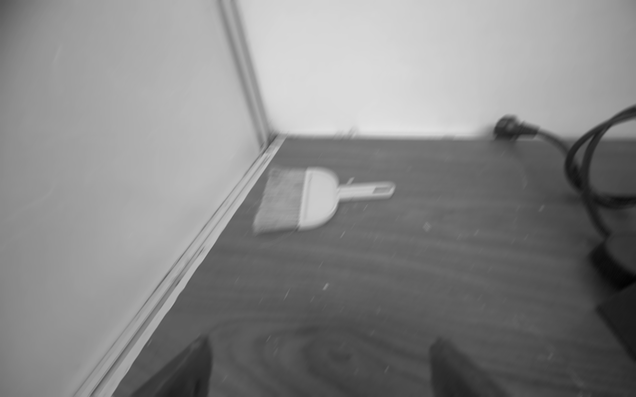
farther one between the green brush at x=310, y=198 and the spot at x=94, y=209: green brush at x=310, y=198
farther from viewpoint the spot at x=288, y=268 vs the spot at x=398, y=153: spot at x=398, y=153
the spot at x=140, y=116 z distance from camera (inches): 10.4
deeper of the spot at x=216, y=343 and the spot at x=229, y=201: spot at x=229, y=201
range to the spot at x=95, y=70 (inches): 8.7
